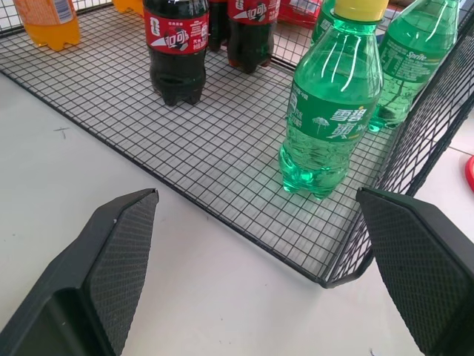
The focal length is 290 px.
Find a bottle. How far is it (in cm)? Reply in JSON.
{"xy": [333, 111], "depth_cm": 19.6}
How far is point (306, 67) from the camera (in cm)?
20.0
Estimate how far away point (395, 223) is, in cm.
8.1
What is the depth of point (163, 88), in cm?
31.7
